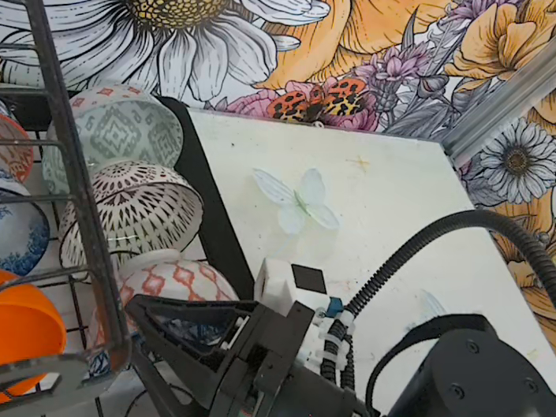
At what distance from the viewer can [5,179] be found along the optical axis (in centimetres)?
32.2

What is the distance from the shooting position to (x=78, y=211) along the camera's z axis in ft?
0.61

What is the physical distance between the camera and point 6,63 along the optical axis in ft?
1.62

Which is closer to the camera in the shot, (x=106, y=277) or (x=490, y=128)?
(x=106, y=277)

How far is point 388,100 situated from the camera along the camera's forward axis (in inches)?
30.01

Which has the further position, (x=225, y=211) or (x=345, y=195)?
(x=345, y=195)

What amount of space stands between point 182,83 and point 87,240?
0.44 m

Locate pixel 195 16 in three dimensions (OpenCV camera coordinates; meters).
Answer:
(-0.085, -0.184, 0.522)

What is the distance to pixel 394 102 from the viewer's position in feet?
2.53

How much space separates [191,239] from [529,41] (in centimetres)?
58.0

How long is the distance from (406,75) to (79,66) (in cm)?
43.1

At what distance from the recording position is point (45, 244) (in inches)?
14.43

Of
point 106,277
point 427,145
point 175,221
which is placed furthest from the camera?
point 427,145

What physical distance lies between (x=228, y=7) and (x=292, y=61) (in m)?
0.12

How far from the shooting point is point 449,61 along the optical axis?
2.400 feet

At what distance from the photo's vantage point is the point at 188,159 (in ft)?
1.64

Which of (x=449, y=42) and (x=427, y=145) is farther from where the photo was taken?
(x=427, y=145)

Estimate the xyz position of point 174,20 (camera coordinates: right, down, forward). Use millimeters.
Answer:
(-105, -179, 516)

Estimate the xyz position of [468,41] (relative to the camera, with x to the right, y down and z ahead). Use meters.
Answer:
(0.252, -0.212, 0.708)

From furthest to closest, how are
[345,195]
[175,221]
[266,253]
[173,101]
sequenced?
[345,195]
[266,253]
[173,101]
[175,221]

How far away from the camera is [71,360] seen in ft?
0.52

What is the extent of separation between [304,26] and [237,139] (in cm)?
14.4

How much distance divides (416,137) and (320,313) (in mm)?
594
